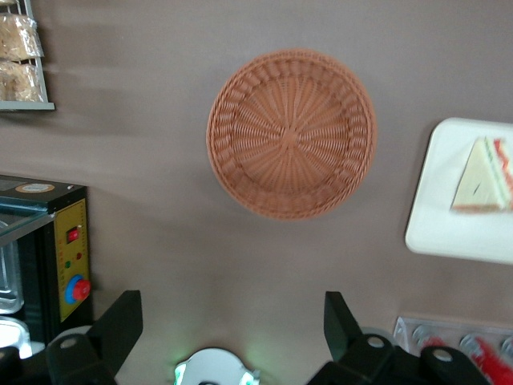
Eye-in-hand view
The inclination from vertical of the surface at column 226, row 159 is 37 deg.
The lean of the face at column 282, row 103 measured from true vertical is 88 deg.
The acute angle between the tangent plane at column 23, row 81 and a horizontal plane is 12 deg.
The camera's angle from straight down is 16 deg.
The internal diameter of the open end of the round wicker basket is 27.5 cm.
